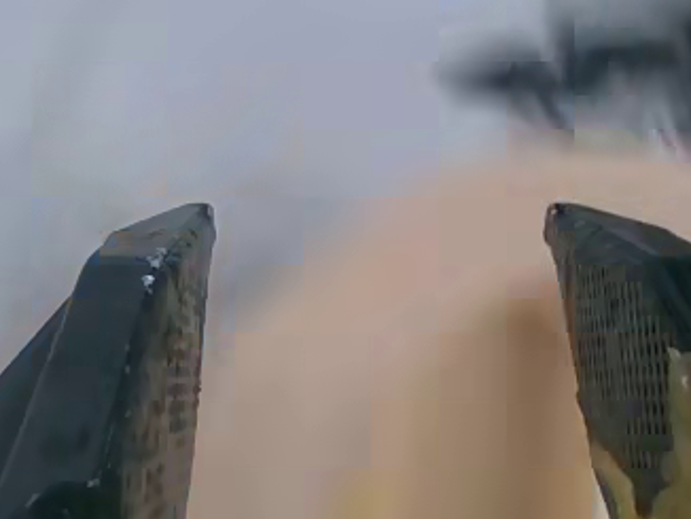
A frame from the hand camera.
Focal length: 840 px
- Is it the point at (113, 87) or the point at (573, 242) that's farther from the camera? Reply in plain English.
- Farther: the point at (113, 87)
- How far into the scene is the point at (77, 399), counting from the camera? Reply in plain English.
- About 6.5 cm.
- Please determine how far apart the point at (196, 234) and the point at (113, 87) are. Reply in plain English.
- About 27.3 cm apart.
